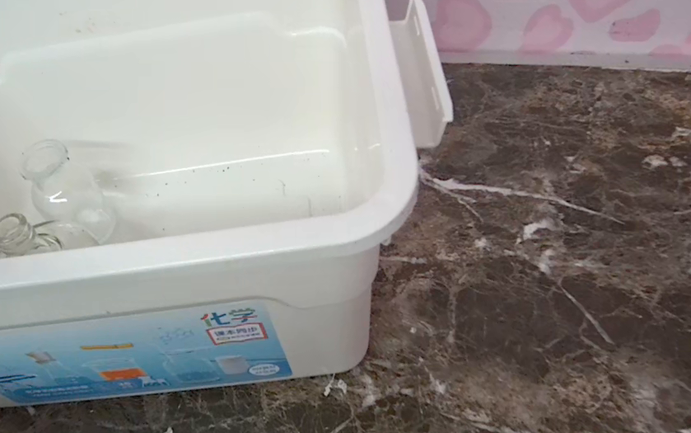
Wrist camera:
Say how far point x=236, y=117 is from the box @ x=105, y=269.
24.6 cm
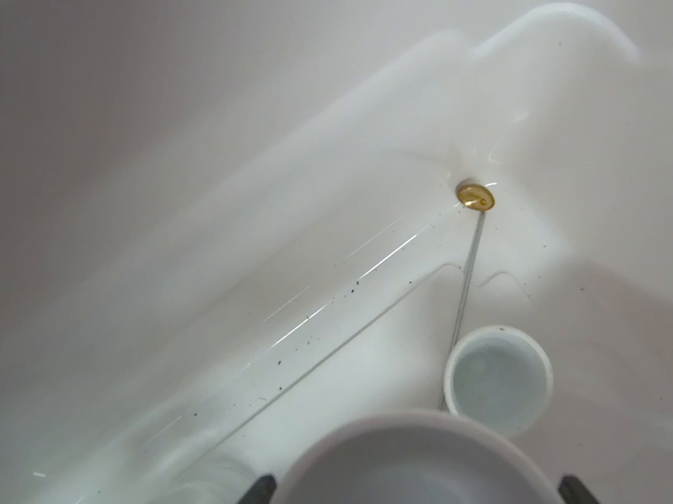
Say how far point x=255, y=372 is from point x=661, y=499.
20.9 cm
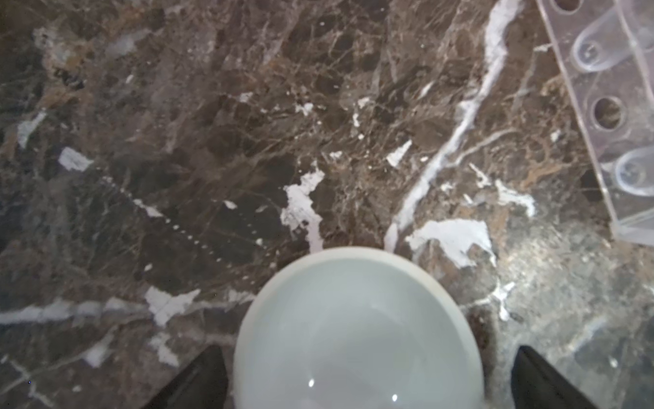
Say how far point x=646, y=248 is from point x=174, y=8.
17.8 cm
